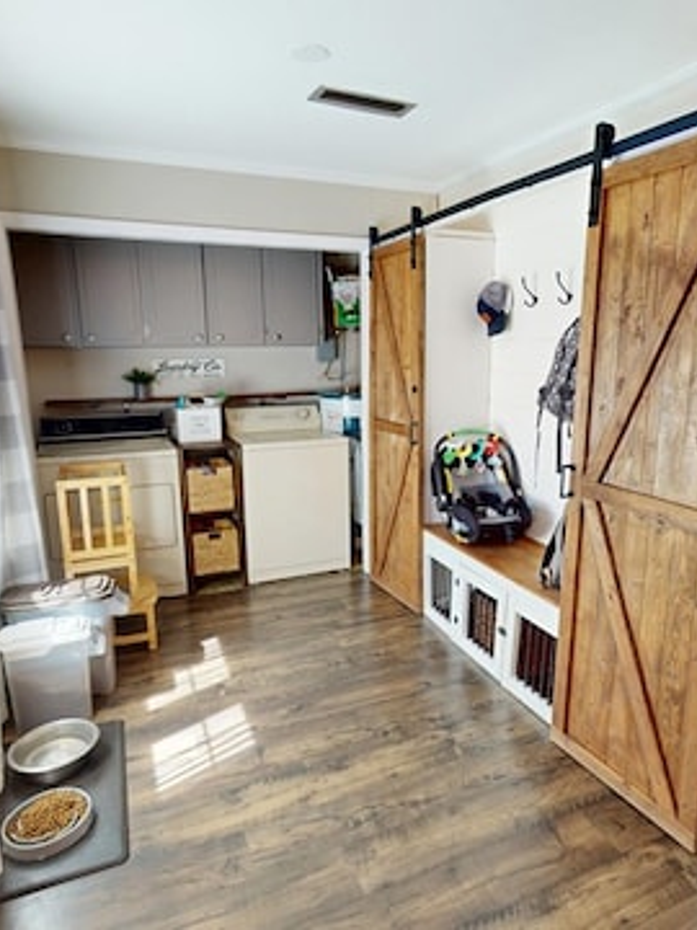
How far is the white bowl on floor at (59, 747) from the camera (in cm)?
225.8
